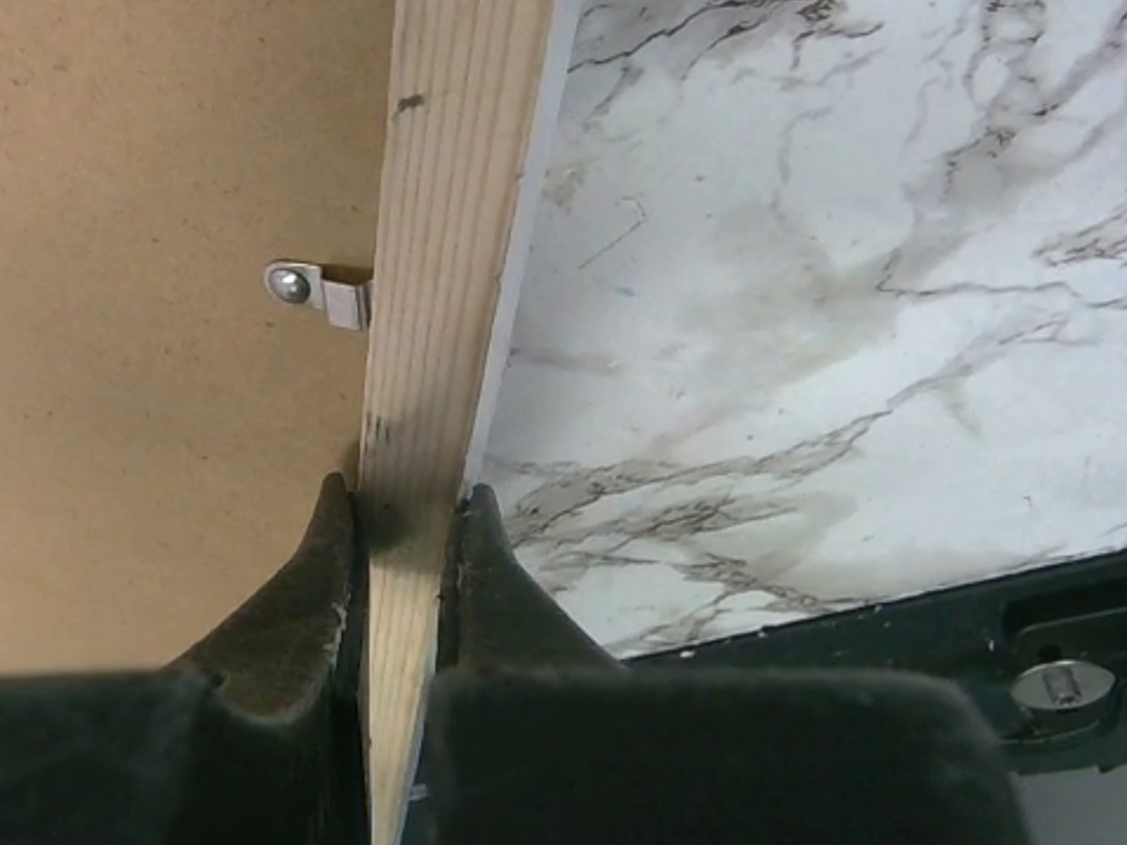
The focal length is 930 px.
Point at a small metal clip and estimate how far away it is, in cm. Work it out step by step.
Location: (304, 283)
Opposite edges: (264, 281), (370, 306)
Apparent span = √((370 - 264)² + (306 - 281)²) = 109 px
Physical span ≈ 1.5 cm
Distance from the camera = focal length × physical span / apparent span = 930 × 1.5 / 109 = 12.8 cm
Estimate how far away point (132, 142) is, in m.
0.121
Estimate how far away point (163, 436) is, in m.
0.158
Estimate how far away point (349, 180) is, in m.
0.117
